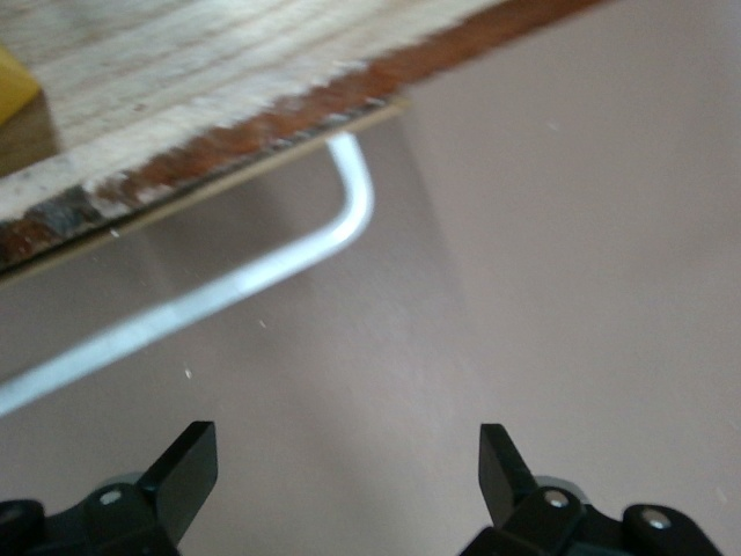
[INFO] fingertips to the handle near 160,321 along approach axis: 0.106 meters
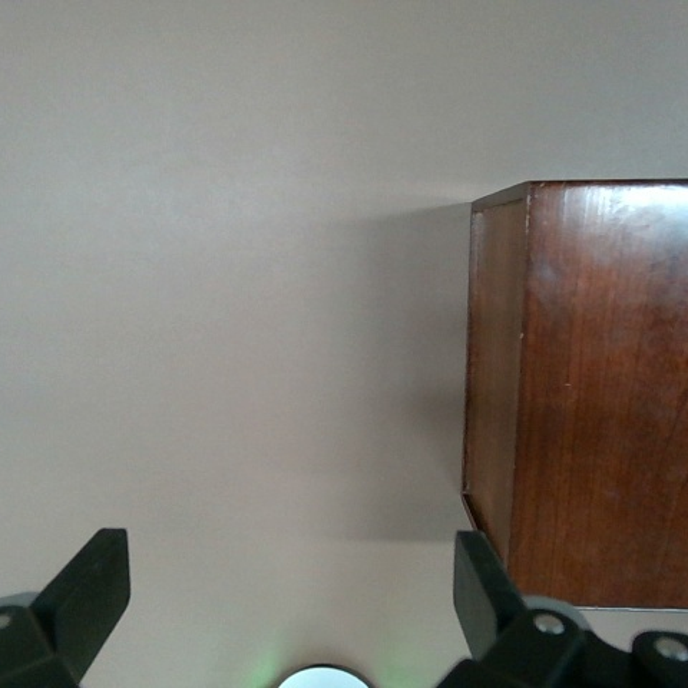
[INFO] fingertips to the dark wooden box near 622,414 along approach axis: 0.262 meters
